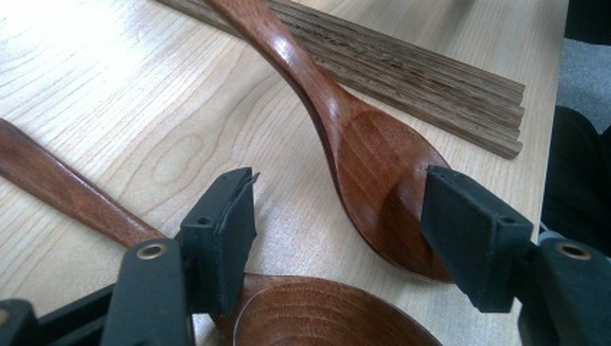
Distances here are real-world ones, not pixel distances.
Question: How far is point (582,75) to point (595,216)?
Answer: It comes to 46.6 inches.

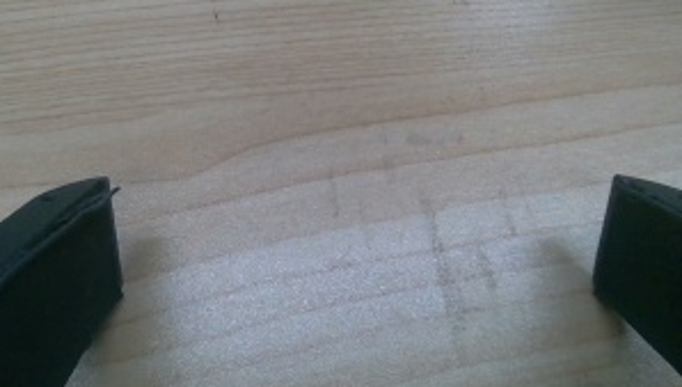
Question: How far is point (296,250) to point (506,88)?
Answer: It comes to 2.7 inches.

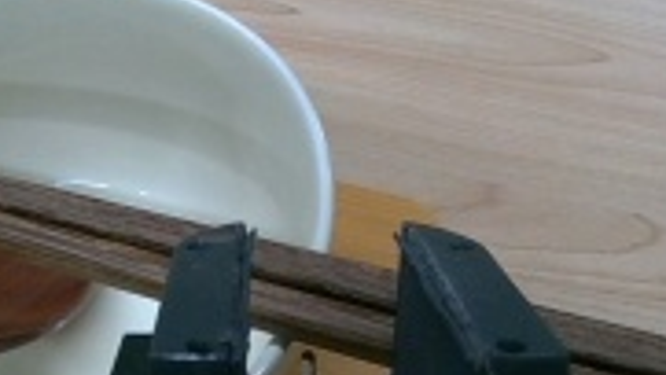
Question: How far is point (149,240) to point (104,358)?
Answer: It comes to 3.4 inches.

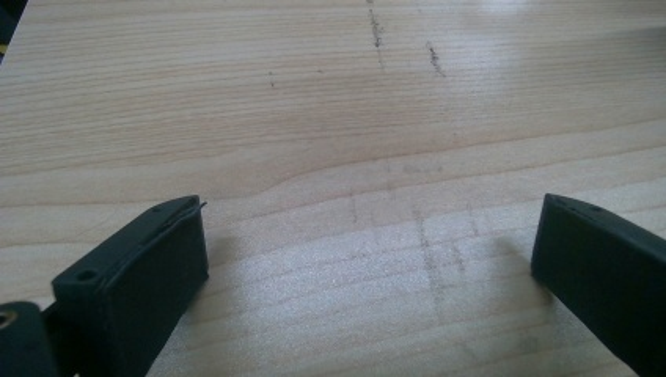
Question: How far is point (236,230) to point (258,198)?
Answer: It comes to 0.5 inches.

